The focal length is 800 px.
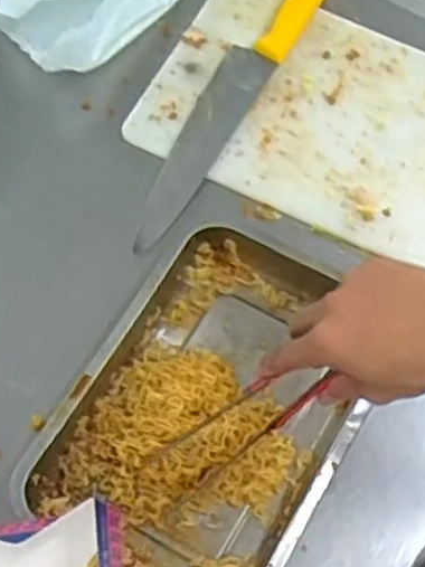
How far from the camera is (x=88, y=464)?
0.650 m

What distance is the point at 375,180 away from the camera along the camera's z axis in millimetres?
774

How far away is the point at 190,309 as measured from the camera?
28.31 inches

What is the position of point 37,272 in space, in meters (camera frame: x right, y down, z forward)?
(-0.160, -0.009, 0.750)

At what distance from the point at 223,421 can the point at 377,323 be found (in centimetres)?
19.7

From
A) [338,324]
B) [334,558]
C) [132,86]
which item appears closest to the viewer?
[338,324]

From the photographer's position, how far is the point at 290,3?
0.855m

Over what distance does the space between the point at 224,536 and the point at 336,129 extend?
0.411 metres

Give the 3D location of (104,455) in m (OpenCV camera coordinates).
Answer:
(-0.089, 0.142, 0.652)

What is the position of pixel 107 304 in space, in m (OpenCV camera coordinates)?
(-0.095, 0.020, 0.739)

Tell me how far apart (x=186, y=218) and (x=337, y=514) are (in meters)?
0.306

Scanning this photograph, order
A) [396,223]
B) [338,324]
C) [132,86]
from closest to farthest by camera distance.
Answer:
[338,324], [396,223], [132,86]

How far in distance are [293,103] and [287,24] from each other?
88mm

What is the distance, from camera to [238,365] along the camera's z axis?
694 mm

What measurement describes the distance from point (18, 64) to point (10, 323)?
295 mm

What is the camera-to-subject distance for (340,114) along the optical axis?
815 mm

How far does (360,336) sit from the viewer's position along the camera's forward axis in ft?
1.579

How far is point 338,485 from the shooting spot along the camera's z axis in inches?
25.33

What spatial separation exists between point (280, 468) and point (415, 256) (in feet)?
0.783

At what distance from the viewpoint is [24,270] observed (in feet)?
2.459

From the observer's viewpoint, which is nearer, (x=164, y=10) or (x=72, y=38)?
(x=72, y=38)

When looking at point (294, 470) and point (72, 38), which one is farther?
point (72, 38)

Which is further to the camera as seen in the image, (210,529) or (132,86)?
(132,86)
